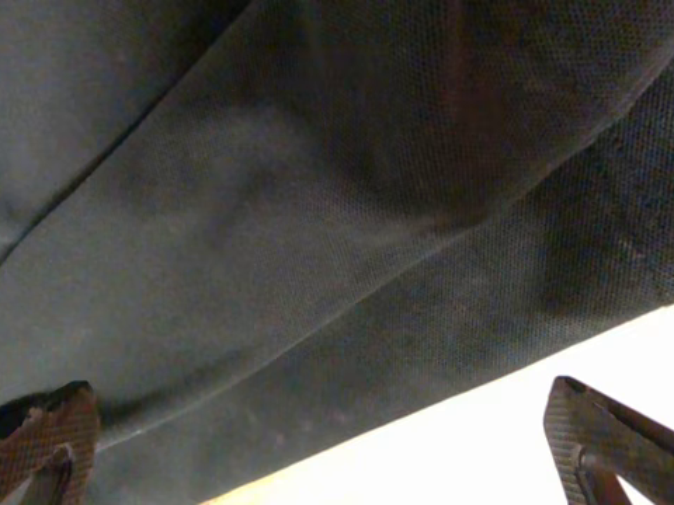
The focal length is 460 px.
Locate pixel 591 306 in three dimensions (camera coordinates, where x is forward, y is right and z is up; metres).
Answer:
(0.122, 0.067, -0.014)

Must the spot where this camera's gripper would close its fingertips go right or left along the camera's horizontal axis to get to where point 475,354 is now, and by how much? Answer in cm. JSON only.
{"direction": "right", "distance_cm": 4.6}

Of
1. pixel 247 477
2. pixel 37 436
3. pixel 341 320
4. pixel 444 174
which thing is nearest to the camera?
pixel 37 436

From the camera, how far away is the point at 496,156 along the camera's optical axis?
11.4cm

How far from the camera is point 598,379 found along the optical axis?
0.134m

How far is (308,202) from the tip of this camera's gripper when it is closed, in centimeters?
6.2

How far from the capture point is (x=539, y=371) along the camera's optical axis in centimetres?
13.7

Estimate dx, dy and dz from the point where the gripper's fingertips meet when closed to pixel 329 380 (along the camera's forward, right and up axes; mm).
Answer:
(61, 2, -9)

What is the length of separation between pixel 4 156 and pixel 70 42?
0.165 ft

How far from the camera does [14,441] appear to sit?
0.070 metres

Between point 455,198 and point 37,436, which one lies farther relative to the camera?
point 455,198

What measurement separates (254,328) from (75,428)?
0.072m

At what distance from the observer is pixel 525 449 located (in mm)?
149

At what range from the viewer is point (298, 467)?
175mm

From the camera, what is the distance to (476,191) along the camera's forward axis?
0.119 m

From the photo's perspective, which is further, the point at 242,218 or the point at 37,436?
the point at 242,218

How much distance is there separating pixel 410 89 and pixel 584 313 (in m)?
0.075

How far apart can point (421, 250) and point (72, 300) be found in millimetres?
132

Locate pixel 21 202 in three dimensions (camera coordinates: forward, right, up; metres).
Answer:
(0.156, -0.112, 0.018)

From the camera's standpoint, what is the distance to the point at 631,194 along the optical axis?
110mm

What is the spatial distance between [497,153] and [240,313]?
0.307 ft

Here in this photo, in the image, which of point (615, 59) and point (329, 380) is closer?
point (615, 59)

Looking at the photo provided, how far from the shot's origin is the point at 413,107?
11.5 centimetres

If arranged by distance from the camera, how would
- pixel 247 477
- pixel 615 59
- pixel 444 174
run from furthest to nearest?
pixel 247 477 > pixel 444 174 > pixel 615 59

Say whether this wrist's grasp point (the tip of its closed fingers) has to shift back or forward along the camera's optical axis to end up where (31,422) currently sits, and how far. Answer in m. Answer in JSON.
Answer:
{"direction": "back", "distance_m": 0.021}

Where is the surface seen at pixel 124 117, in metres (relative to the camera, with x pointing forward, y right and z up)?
(0.135, -0.065, 0.041)

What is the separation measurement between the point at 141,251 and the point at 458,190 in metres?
0.105
